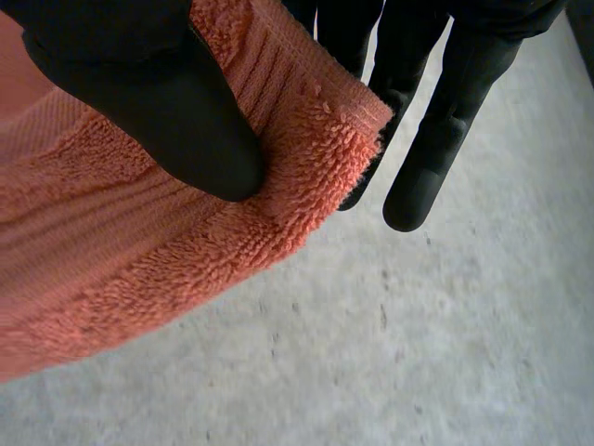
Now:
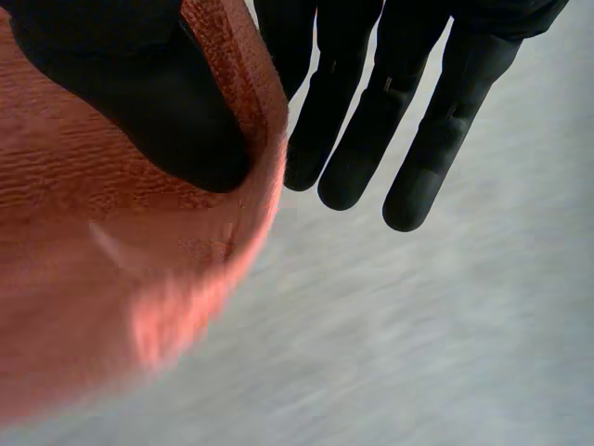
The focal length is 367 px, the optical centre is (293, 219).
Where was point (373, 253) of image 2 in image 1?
[324, 355]
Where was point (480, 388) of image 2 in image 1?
out of view
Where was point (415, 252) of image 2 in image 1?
[367, 351]
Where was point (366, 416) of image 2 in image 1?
out of view
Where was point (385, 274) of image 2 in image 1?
[338, 378]
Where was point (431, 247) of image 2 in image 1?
[383, 346]
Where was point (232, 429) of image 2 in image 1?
out of view
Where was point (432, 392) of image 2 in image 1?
out of view
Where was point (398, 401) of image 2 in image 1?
out of view
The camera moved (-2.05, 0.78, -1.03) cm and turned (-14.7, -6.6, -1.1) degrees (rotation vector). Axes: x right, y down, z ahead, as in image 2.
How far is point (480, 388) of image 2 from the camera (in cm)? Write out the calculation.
Same point in image 1: out of view, so can't triangulate
Depth by eye ≈ 71.5 cm
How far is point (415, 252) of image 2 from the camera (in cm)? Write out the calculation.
Same point in image 1: (367, 351)
Lens distortion: small
Without the rotation = (367, 351) rotated by (14.7, 6.6, 1.1) degrees = (405, 256)
Disparity in x = 405 - 415 = -10 px
Pixels from centre = 405 - 293 = 112 px
Depth = (focal length · move right - pixels from centre · move ahead) / disparity = (367 · (-2.05) - 112 · (-1.03)) / (-10) = (-752.35 - (-115.36)) / (-10) = -636.99 / (-10) = 63.7 cm
